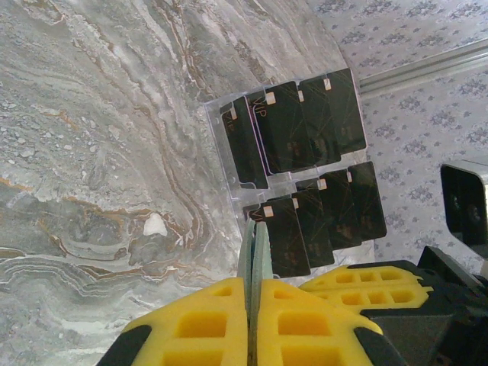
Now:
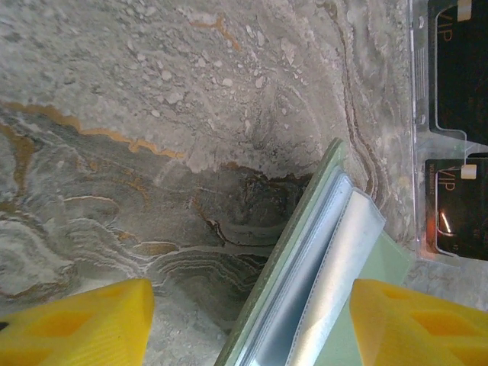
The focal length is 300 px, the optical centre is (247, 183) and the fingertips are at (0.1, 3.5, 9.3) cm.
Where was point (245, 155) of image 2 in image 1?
[82, 193]
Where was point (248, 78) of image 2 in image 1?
[83, 146]
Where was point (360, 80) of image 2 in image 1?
[174, 152]
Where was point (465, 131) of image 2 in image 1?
[254, 182]
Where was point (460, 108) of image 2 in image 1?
[247, 168]
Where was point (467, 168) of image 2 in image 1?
[267, 209]
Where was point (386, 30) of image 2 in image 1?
[191, 124]
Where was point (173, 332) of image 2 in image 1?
[15, 326]
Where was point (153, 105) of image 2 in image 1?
[10, 157]
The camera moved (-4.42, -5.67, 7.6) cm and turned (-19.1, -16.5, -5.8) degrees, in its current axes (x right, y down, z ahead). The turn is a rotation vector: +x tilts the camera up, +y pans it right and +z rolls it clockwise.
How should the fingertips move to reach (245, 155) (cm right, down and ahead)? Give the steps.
Same point in image 1: (82, 193)
Lens distortion: small
With the camera's turn undone = (82, 193) rotated by (19.1, 16.5, 5.8) degrees = (181, 82)
Parallax in y = 82 - 155 = -73 px
Pixels from centre = 82 - 183 = -101 px
Depth = (focal length · move down - pixels from centre · move ahead) / parallax = (300 · (-5.67) - (-101) · 7.6) / (-73) = (-1701 - (-767.6)) / (-73) = -933.4 / (-73) = 12.8 cm
Right of the camera = (x - centre x) · depth / focal length = (245 - 247) · 12.8 / 300 = -0.1 cm
Down from the camera = (y - centre y) · depth / focal length = (155 - 183) · 12.8 / 300 = -1.2 cm
From the fingertips = (right, down, depth) - fingertips = (-0.1, -1.2, 12.8) - (0.1, 3.5, 9.3) = (-0.2, -4.7, 3.5) cm
Would closing now pinch that exact spot? no
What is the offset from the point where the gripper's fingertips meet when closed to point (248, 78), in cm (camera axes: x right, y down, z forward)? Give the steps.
Same point in image 1: (83, 146)
Lens distortion: small
With the camera's turn undone = (83, 146) rotated by (19.1, 16.5, 5.8) degrees = (181, 33)
Parallax in x = 181 - 248 = -67 px
Pixels from centre = 181 - 247 = -66 px
Depth = (focal length · move right - pixels from centre · move ahead) / parallax = (300 · (-4.42) - (-66) · 7.6) / (-67) = (-1326 - (-501.6)) / (-67) = -824.4 / (-67) = 12.3 cm
Right of the camera = (x - centre x) · depth / focal length = (248 - 247) · 12.3 / 300 = 0.0 cm
Down from the camera = (y - centre y) · depth / focal length = (78 - 183) · 12.3 / 300 = -4.3 cm
From the fingertips = (right, down, depth) - fingertips = (0.0, -4.3, 12.3) - (0.1, 3.5, 9.3) = (-0.1, -7.8, 3.0) cm
Would closing now pinch that exact spot? no
